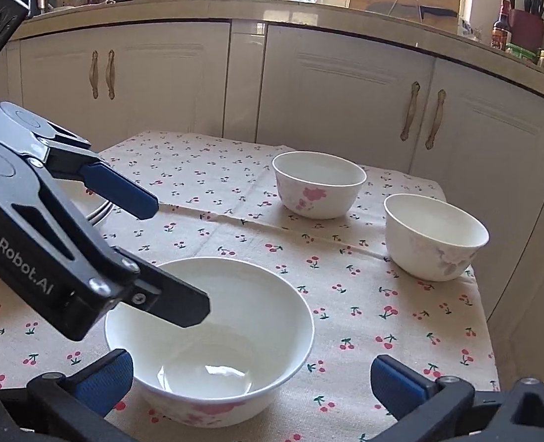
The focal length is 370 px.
### What's the depth to the point at (464, 103) (centimetres)?
about 73.0 cm

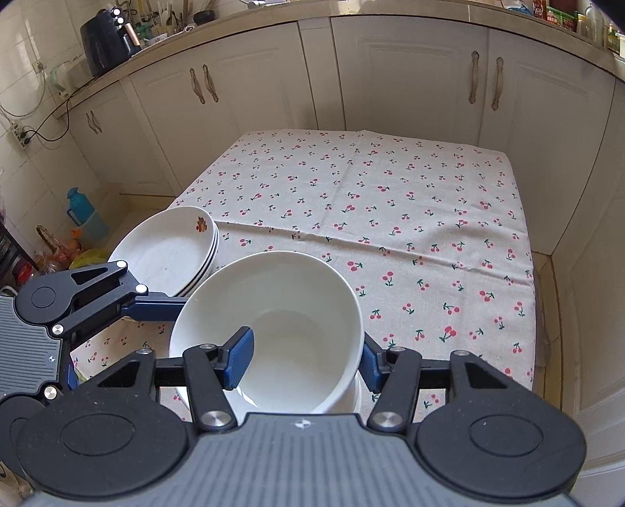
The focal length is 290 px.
### What's the depth to the point at (172, 135) (centimetres)?
about 102.4 cm

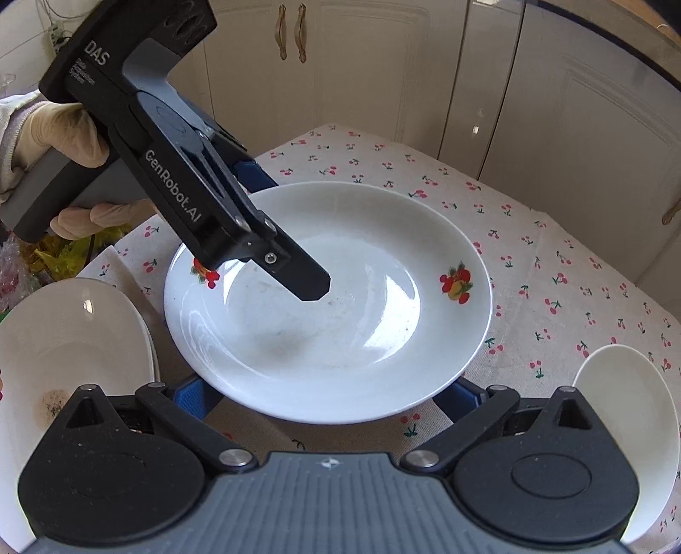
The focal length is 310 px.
### What's the depth to the point at (402, 235) (centimetres)?
about 18.7 cm

